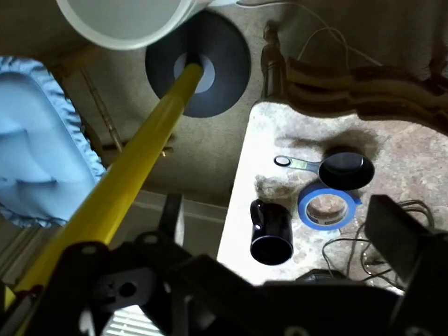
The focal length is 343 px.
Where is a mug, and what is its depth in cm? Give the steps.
Position in the image: (273, 232)
Edge pixels: (271, 203), (271, 266)
Apparent size = 266 − 203 = 63 px
Physical size ≈ 12.3 cm
Depth = focal length × physical size / apparent size = 343 × 12.3 / 63 = 67.0 cm
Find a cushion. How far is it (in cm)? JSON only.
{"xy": [24, 151], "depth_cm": 86.9}
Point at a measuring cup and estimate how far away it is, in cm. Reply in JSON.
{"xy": [345, 172], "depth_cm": 62.8}
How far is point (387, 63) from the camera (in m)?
1.047
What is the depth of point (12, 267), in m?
1.013
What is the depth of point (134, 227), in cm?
132.0
